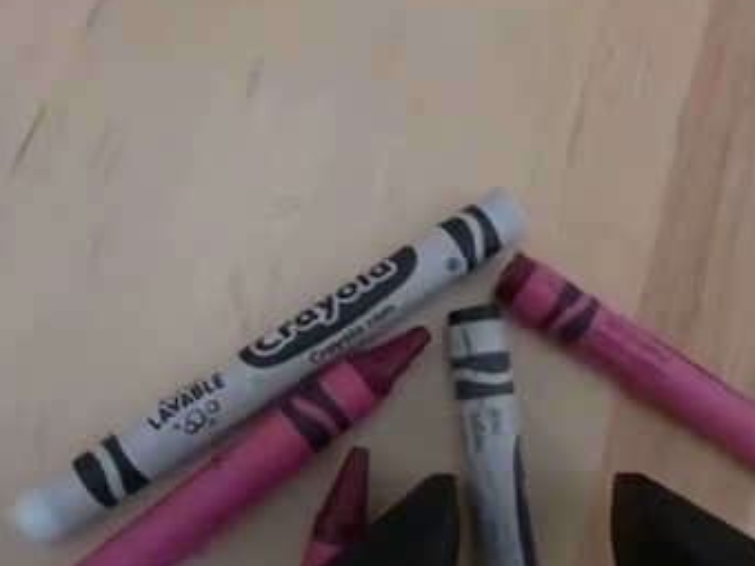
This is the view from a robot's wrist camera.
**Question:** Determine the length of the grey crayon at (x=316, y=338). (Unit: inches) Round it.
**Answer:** 3 inches.

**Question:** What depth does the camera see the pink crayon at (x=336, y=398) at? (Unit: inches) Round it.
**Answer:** 4 inches.

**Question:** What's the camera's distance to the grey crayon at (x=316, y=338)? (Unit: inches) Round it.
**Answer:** 4 inches.

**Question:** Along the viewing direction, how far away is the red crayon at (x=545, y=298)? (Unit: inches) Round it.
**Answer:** 4 inches.

